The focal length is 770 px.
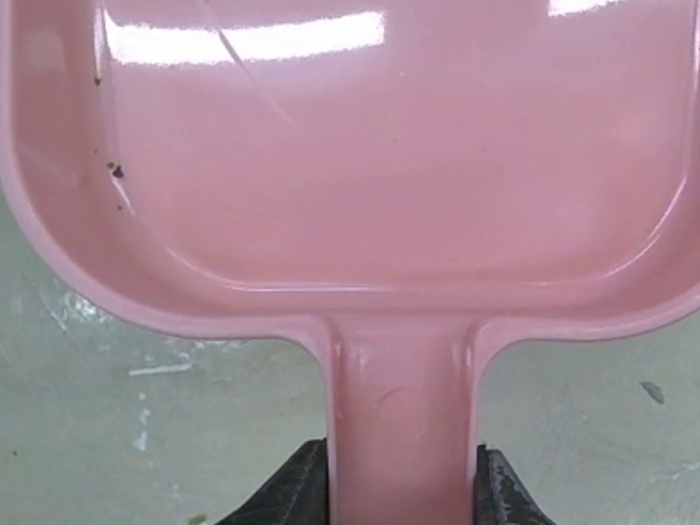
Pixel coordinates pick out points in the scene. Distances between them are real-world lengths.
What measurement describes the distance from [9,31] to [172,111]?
31mm

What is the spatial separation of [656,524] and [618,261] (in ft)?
0.782

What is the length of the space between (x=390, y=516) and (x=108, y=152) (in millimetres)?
90

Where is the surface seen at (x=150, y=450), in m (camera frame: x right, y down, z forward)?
(-0.087, 0.084, 0.344)

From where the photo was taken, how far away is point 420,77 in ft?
0.532

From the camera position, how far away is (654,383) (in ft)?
1.144

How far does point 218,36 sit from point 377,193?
0.145 feet

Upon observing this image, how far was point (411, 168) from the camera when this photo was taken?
0.162 metres

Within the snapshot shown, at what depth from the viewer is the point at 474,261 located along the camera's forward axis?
16.2 centimetres

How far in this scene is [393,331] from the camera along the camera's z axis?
0.131 metres

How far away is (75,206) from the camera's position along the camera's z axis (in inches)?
5.87

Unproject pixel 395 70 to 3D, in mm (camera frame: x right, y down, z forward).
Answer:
(10, -39, 162)

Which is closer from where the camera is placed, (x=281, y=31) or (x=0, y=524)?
(x=281, y=31)

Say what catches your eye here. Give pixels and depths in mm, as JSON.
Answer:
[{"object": "pan", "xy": [391, 113], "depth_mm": 163}]

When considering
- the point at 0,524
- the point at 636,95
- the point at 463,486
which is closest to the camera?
the point at 463,486

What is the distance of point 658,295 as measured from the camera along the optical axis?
0.437 ft

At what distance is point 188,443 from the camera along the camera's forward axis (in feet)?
1.131

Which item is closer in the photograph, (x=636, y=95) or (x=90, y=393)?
(x=636, y=95)
